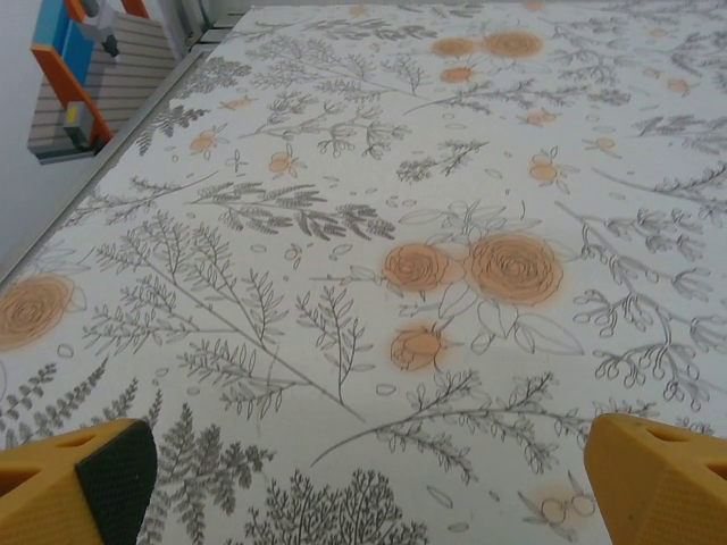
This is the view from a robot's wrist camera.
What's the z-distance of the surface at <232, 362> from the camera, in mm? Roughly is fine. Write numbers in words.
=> One hundred seventy-five millimetres
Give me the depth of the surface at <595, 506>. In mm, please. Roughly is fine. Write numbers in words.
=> One hundred thirty-two millimetres
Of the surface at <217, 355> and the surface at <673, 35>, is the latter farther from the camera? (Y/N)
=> Y
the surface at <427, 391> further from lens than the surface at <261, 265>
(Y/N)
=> N
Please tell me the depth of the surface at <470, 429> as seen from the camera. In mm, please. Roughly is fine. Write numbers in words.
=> One hundred fifty millimetres
